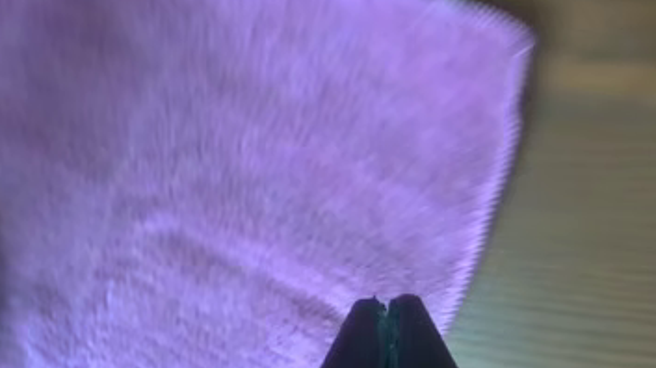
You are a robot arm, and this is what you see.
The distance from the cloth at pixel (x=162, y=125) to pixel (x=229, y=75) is four centimetres.
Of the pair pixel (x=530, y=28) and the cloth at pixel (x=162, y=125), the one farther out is the cloth at pixel (x=162, y=125).
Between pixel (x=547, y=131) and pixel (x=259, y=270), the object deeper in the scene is pixel (x=259, y=270).
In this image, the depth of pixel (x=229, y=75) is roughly twenty-five centimetres.
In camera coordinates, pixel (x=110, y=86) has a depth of twenty-seven centimetres.
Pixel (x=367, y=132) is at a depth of twenty-three centimetres.
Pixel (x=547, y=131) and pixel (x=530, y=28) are four centimetres apart.
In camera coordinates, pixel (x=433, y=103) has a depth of twenty-two centimetres.
